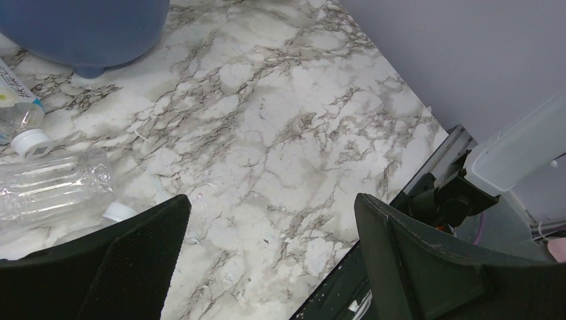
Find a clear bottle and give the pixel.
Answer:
(53, 190)

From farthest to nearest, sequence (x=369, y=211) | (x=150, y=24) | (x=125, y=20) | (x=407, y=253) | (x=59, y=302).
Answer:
(x=150, y=24) → (x=125, y=20) → (x=369, y=211) → (x=407, y=253) → (x=59, y=302)

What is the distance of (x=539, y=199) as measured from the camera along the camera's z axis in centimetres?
65.3

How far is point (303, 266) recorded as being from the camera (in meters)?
0.399

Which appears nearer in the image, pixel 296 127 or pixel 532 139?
pixel 532 139

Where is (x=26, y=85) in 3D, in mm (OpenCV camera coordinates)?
(-309, -94, 341)

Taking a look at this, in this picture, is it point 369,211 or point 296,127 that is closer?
point 369,211

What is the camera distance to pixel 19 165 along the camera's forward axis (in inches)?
12.09

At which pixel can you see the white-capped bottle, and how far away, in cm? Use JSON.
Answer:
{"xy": [15, 100], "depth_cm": 27.9}

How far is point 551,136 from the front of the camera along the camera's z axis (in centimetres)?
30.9

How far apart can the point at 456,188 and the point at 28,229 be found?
1.707 ft

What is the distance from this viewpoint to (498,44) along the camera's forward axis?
0.565 m

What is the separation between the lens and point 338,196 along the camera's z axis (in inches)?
18.49

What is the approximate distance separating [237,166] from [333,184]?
0.161 meters

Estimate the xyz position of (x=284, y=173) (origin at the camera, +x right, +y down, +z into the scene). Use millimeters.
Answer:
(-3, 14, 444)

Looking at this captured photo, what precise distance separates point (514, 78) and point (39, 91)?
0.796 metres

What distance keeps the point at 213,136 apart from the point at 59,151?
0.595 ft

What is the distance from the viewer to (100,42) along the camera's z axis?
322mm

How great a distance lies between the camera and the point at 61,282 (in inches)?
2.51
